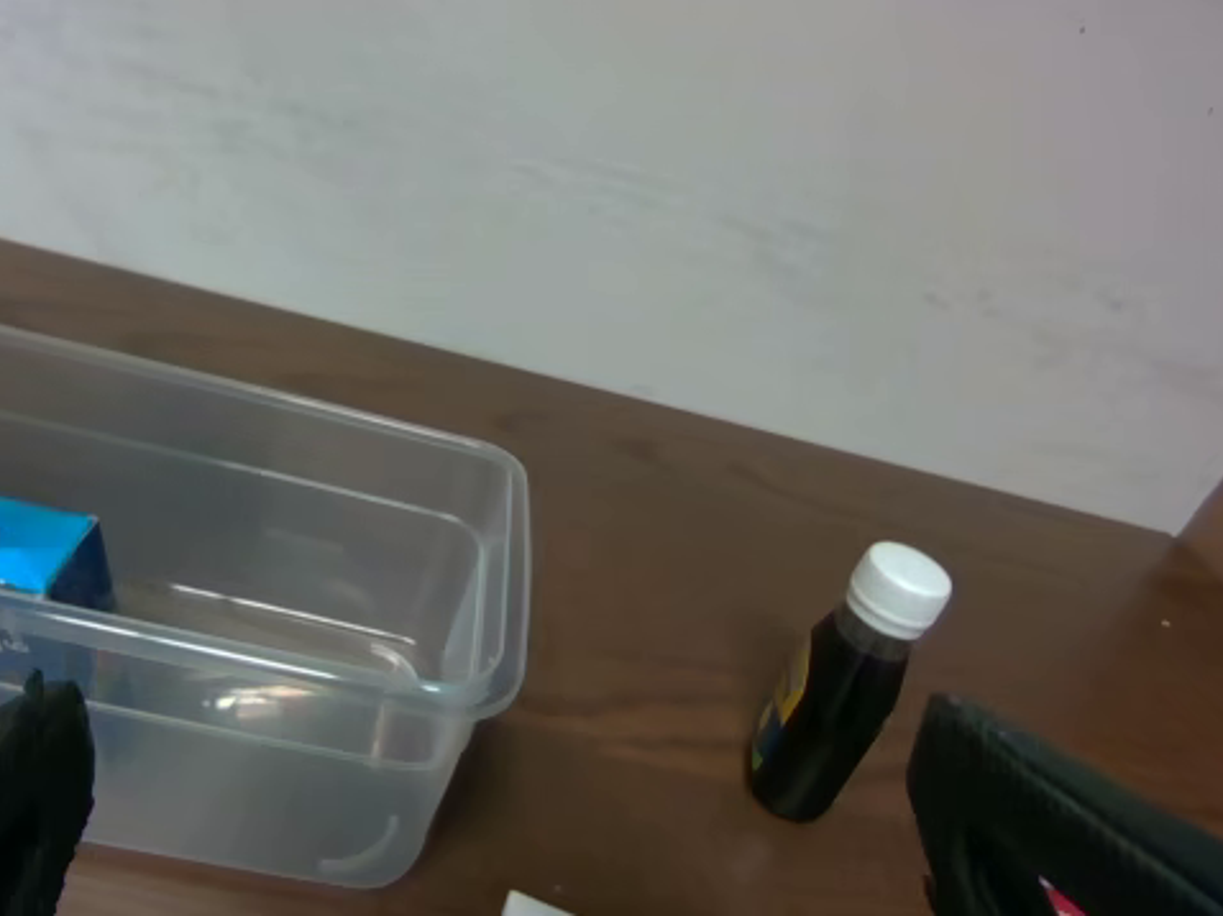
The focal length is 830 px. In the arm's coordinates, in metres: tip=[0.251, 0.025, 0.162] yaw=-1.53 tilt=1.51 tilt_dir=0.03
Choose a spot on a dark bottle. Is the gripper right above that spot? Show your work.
Dark bottle: at (832, 699)
Going straight down, the gripper lands: below the picture
Offset right in the picture ≈ 0.143 m
Offset up in the picture ≈ 0.152 m
Picture right, in the arm's axes = (cos(yaw), sin(yaw)) = (cos(-1.53), sin(-1.53)) = (0.041, -0.999)
Picture up, in the arm's axes = (-sin(yaw), cos(yaw)) = (0.999, 0.041)
Move = offset right × picture right + offset up × picture up = 0.143 × (0.041, -0.999) + 0.152 × (0.999, 0.041) = (0.158, -0.137) m
Goal = tip + move = (0.251, 0.025) + (0.158, -0.137) = (0.409, -0.112) m
Length of the move = √(0.158² + (-0.137)²) = 0.209 m
Lined up (within 0.02 m)? 0.209 ≥ 0.02, so no
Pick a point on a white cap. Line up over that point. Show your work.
White cap: at (901, 582)
Going straight down, the gripper lands: below the picture
Offset right in the picture ≈ 0.151 m
Offset up in the picture ≈ 0.158 m
Picture right, in the arm's axes = (cos(yaw), sin(yaw)) = (cos(-1.53), sin(-1.53)) = (0.041, -0.999)
Picture up, in the arm's axes = (-sin(yaw), cos(yaw)) = (0.999, 0.041)
Move = offset right × picture right + offset up × picture up = 0.151 × (0.041, -0.999) + 0.158 × (0.999, 0.041) = (0.164, -0.144) m
Goal = tip + move = (0.251, 0.025) + (0.164, -0.144) = (0.415, -0.119) m
Length of the move = √(0.164² + (-0.144)²) = 0.218 m
Lined up before moving (within 0.02 m)? 0.218 ≥ 0.02, so no
